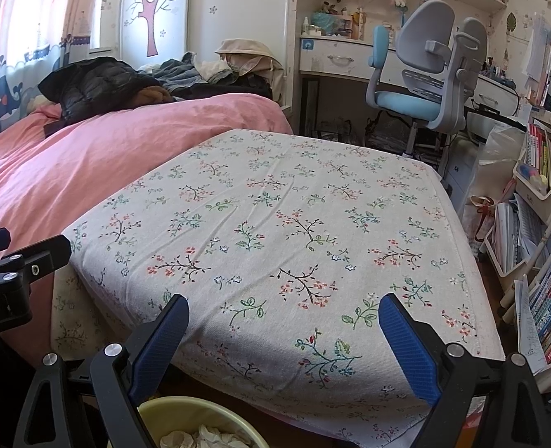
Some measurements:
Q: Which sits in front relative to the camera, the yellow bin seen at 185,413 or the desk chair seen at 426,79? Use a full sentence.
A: Looking at the yellow bin seen at 185,413 and the desk chair seen at 426,79, the camera sits closer to the yellow bin.
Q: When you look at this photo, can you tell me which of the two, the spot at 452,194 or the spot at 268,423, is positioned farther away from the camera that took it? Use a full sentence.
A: Of the spot at 452,194 and the spot at 268,423, the one farther from the camera is the spot at 452,194.
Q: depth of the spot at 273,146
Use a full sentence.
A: The range from the camera to the spot at 273,146 is 52.0 centimeters.
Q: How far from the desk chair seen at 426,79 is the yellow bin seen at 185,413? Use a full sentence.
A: distance from the yellow bin seen at 185,413 to the desk chair seen at 426,79 is roughly 114.4 centimeters
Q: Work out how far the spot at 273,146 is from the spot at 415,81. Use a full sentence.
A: Measured in 3D, the distance from the spot at 273,146 to the spot at 415,81 is 67.0 centimeters.
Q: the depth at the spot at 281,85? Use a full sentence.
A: The distance from the camera to the spot at 281,85 is 112.4 centimeters.
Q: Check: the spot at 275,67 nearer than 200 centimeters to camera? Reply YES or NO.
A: YES
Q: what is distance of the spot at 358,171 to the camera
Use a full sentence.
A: The estimated depth of the spot at 358,171 from the camera is 43.4 centimeters.
